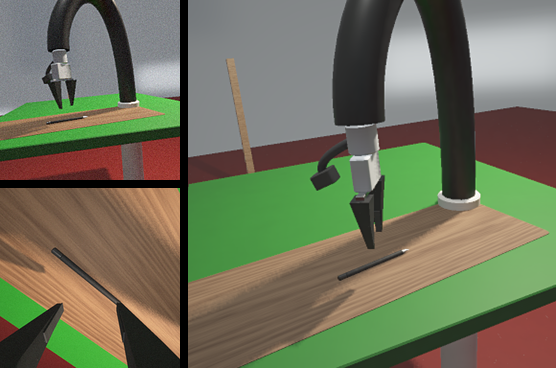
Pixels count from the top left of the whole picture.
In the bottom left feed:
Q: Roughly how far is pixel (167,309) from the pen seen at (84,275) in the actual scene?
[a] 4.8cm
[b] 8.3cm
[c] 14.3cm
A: [c]
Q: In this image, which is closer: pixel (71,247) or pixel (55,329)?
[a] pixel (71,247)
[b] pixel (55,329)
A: [a]
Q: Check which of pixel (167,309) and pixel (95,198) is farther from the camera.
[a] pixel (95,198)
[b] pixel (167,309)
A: [b]
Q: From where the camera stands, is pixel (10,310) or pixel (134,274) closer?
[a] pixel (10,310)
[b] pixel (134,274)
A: [b]
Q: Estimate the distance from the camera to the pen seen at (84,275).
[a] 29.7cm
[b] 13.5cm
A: [b]
